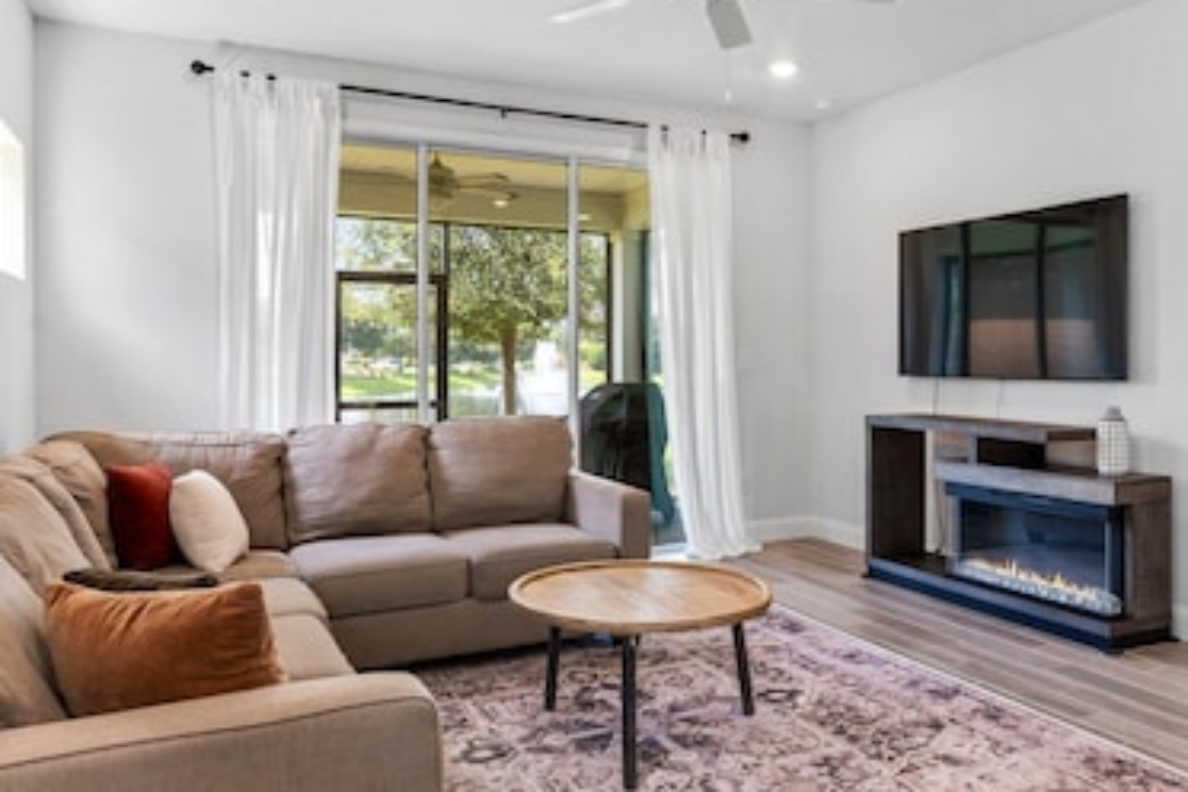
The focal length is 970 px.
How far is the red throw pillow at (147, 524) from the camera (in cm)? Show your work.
Edges: (137, 464), (147, 571)
Real size ≈ 37.0 cm
Size in pixels = √((147 - 137)² + (571 - 464)²) = 107 px
Distance from the camera = focal length × real size / size in pixels = 970 × 37.0 / 107 = 335.4 cm
